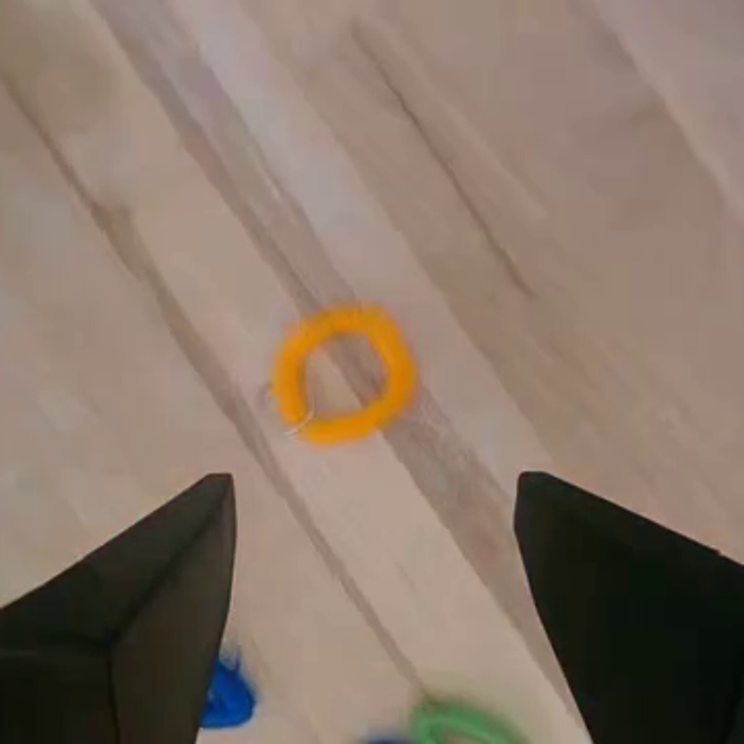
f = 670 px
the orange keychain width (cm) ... 5
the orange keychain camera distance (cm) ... 25
